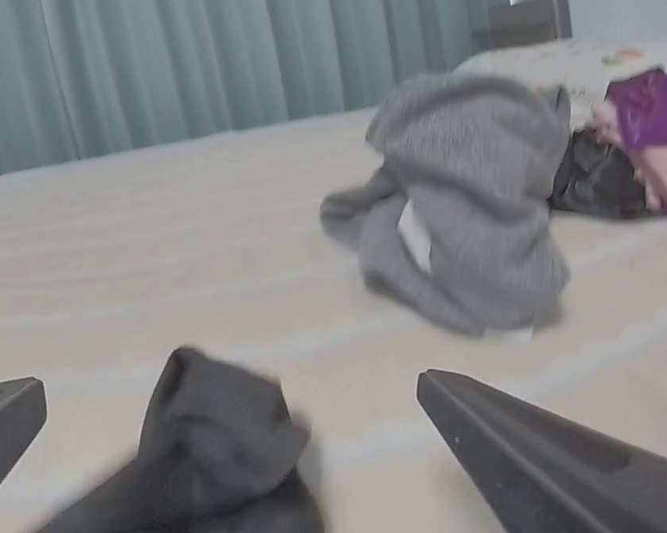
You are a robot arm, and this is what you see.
Depth of pixel column 486, row 29 from the viewer, in cm? -> ~136.6 cm
Which is closest to the camera between pixel column 62, row 3 and pixel column 48, row 276? -> pixel column 48, row 276
What's nearer the camera in this picture, pixel column 381, row 214 or pixel column 450, row 514? -> pixel column 450, row 514
whether pixel column 209, row 283 is farther from the viewer than pixel column 406, row 394 -> yes
Estimate the true distance between pixel column 381, row 214 and pixel column 406, row 394. Give it in cm. -> ~14.4 cm
